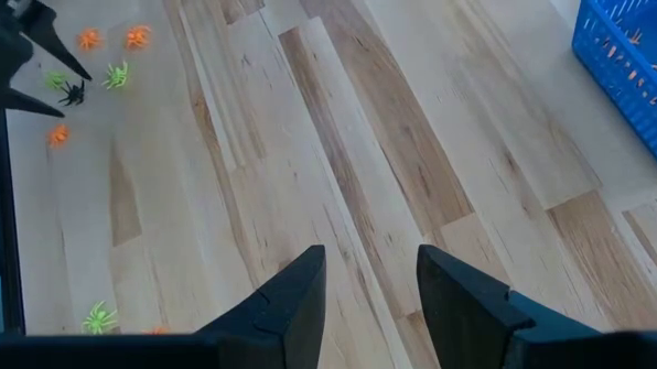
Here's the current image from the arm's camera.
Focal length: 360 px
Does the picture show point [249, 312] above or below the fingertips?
In the picture, point [249, 312] is below the fingertips.
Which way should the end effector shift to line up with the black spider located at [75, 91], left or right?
Pretty sure it's left.
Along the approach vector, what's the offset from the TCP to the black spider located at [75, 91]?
Still 30.3cm.
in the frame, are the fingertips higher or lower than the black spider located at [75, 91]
The fingertips are lower in the frame.
